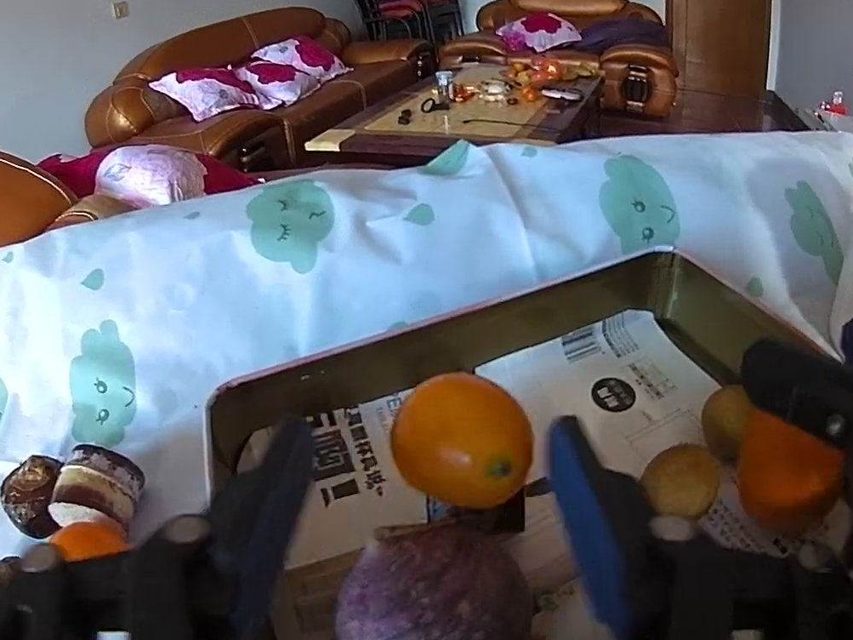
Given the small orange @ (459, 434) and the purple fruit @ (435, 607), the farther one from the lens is the small orange.
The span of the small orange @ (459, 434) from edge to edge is 36 millimeters.
